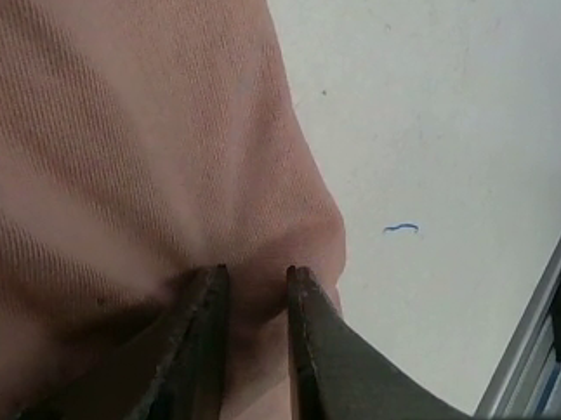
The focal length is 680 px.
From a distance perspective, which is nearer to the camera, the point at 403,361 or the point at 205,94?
the point at 205,94

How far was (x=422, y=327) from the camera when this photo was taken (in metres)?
0.251

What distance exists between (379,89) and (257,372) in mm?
90

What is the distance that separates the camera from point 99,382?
8.9 centimetres

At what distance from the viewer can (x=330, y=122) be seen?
180 mm

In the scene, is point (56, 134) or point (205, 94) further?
point (205, 94)

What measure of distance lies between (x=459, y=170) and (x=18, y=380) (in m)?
0.184

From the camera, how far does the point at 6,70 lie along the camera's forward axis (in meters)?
0.095

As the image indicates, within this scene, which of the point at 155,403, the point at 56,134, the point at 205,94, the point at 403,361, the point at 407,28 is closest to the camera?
the point at 155,403

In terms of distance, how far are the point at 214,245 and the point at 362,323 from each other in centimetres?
9.0

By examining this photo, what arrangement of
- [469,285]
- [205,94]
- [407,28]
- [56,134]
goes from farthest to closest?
1. [469,285]
2. [407,28]
3. [205,94]
4. [56,134]

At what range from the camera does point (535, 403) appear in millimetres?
381

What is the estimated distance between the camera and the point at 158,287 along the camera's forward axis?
0.416 ft

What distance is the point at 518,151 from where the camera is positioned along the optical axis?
0.979ft

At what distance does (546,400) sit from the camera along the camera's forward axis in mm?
393

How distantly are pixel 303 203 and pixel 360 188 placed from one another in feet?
0.168

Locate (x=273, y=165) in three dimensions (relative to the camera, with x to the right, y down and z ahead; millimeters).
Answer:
(-1, -10, 145)

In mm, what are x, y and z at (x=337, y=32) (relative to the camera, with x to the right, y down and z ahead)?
(15, -47, 175)

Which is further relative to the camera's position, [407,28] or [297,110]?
[407,28]

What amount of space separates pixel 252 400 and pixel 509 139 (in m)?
0.184

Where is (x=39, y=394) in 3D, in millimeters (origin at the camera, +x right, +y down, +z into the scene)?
(-39, 30, 111)

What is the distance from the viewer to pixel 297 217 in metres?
0.151

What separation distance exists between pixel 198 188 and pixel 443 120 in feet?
0.420
